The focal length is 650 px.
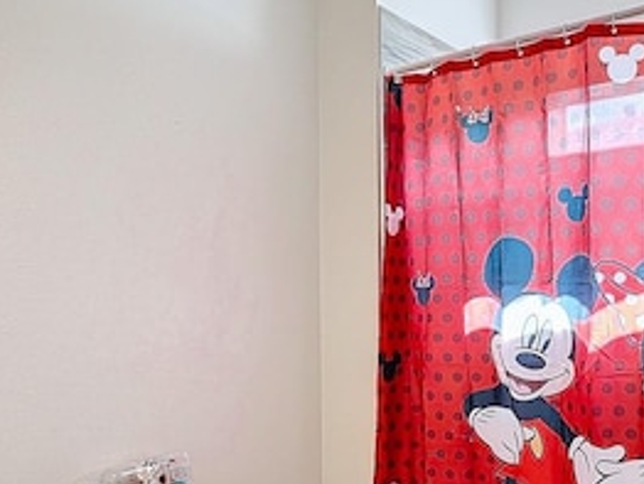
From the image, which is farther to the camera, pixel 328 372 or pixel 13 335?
pixel 328 372

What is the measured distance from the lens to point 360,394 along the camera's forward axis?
217cm

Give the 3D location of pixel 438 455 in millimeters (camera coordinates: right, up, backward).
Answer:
(376, -677, -1959)

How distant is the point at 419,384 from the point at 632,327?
0.72 metres

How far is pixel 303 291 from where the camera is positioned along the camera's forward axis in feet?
7.40

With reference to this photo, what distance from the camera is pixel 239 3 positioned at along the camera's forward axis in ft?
7.05

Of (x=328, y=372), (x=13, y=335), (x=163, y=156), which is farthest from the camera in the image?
(x=328, y=372)

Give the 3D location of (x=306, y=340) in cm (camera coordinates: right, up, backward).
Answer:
(-4, -35, -225)

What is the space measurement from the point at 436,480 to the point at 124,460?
0.91m

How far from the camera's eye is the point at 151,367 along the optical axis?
184cm

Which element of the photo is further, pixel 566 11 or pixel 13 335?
pixel 566 11

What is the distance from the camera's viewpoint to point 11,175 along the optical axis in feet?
5.45

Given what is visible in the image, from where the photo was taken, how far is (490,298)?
74.0 inches

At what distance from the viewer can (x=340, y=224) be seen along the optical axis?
2274 mm

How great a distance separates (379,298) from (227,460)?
0.68 m

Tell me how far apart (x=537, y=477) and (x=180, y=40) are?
161cm

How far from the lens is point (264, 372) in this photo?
2.11 m

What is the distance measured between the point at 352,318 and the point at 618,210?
0.96 meters

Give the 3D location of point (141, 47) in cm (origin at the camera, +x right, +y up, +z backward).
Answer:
(-46, 51, -191)

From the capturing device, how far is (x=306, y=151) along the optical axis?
7.55 feet

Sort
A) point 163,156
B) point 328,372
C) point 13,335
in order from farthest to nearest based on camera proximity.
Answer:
1. point 328,372
2. point 163,156
3. point 13,335

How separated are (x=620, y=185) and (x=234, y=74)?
3.93ft

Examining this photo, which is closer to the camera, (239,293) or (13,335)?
(13,335)
